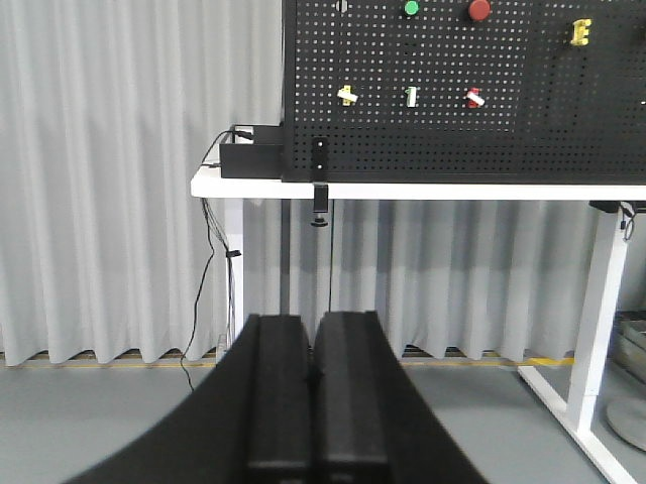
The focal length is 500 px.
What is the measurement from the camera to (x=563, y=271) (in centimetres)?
188.0

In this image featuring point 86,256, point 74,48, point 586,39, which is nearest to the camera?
point 586,39

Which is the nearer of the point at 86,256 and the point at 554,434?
the point at 554,434

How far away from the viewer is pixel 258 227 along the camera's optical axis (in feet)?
5.839

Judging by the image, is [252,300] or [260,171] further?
[252,300]

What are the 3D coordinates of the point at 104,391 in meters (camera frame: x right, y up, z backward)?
(-0.702, -0.586, -1.711)

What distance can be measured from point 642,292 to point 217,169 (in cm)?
196.3

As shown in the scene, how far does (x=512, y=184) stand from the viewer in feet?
3.441

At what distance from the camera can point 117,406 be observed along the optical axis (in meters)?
1.640

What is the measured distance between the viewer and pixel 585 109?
1.017 meters

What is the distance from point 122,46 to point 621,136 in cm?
140.4

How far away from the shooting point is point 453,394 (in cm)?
176.8

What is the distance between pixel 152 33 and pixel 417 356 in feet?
4.944

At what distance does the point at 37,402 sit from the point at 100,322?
0.314 m

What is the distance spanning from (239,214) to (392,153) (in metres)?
0.440

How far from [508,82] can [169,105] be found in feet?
3.584

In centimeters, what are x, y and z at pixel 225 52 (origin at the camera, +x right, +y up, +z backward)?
(-27.1, 53.5, -159.6)

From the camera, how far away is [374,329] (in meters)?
0.109

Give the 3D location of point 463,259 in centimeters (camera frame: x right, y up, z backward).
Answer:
(57.8, -14.9, -188.3)

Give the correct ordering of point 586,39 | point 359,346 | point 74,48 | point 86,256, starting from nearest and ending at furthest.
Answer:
point 359,346
point 586,39
point 74,48
point 86,256

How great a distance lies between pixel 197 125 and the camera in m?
1.695

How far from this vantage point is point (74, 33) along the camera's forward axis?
1562 mm
